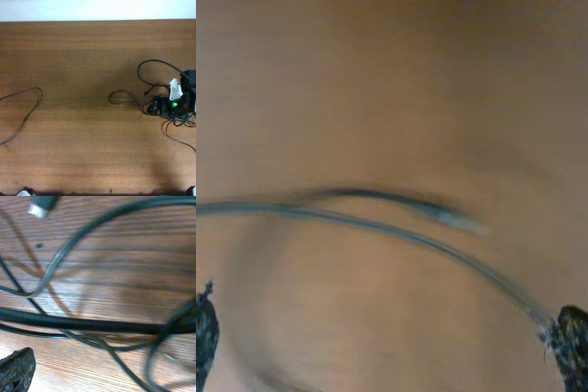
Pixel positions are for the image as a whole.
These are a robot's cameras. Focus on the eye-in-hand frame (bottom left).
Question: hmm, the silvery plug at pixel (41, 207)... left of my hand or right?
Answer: left

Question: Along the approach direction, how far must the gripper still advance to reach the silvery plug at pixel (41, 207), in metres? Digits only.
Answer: 0.043

